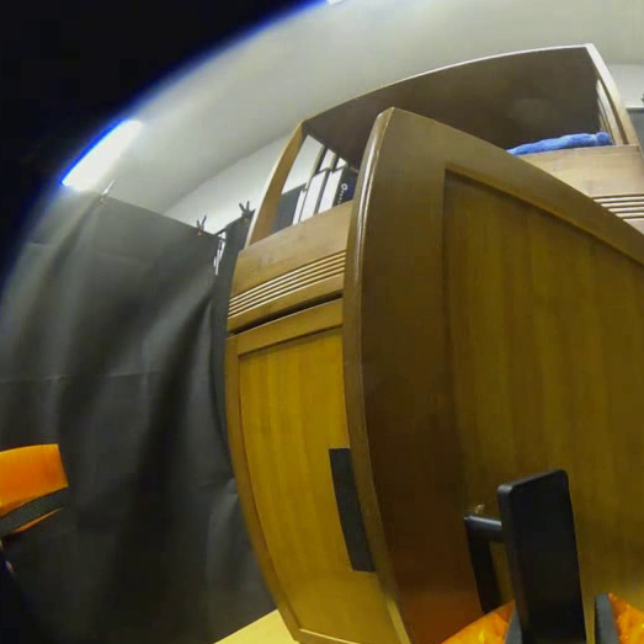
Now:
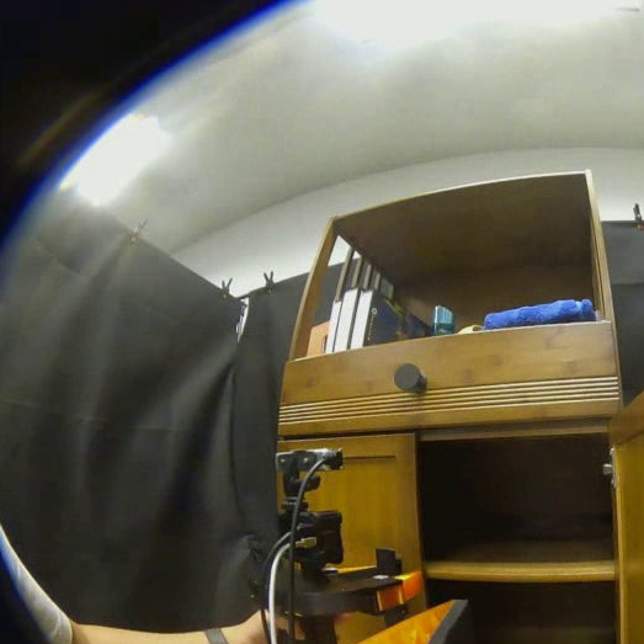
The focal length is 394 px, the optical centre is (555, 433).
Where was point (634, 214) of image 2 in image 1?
[643, 103]
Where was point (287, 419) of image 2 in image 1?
[237, 310]
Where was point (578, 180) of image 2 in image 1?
[579, 52]
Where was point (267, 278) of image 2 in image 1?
[243, 208]
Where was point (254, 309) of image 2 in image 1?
[230, 241]
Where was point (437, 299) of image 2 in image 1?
hidden
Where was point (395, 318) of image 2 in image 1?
hidden
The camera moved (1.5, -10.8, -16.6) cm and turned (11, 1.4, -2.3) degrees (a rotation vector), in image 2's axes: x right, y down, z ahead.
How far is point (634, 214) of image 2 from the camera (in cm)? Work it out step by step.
Same point in image 1: (643, 103)
Lens distortion: too large to triangulate
Estimated depth ~ 110.9 cm
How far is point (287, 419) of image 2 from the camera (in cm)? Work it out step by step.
Same point in image 1: (237, 310)
Lens distortion: too large to triangulate
Estimated depth ~ 59.0 cm
